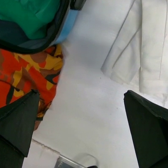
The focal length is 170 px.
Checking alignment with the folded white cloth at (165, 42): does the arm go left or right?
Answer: right
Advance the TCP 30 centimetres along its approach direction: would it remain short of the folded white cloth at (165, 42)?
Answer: nope
